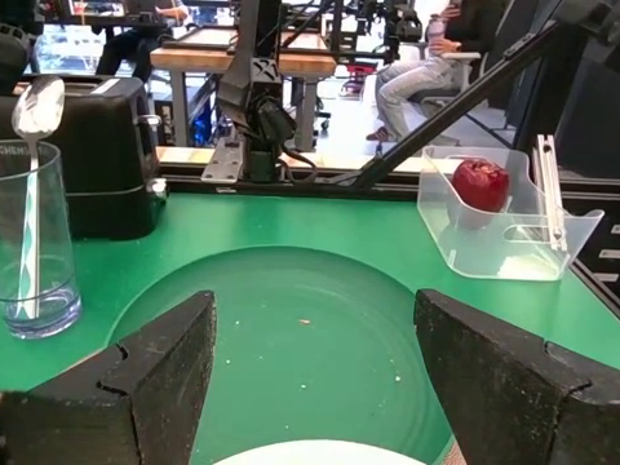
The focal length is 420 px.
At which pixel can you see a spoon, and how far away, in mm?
[35,110], 318 mm

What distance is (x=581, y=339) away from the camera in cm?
38.7

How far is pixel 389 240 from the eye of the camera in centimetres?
51.0

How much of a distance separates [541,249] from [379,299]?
190mm

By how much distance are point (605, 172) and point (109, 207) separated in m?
3.01

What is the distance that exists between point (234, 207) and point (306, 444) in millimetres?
412

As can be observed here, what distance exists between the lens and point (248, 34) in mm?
505

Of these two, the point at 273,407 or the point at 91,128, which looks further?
the point at 91,128

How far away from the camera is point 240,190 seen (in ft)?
1.93

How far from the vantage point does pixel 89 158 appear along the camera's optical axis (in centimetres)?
41.6

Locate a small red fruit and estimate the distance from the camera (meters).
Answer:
[482,184], 0.493 meters

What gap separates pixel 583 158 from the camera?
9.279 feet

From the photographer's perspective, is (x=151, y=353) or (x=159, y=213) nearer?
(x=151, y=353)

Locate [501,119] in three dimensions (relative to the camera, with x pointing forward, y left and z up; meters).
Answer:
(3.726, -1.641, 0.972)

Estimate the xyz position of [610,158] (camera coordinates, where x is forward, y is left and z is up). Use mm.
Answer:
(2638, -1796, 445)

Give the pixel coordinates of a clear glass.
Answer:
(3, 233)

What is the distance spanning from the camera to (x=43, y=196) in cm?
29.2

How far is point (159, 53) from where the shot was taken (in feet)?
5.10

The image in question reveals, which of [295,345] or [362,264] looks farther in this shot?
[362,264]

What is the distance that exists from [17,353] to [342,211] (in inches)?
15.50
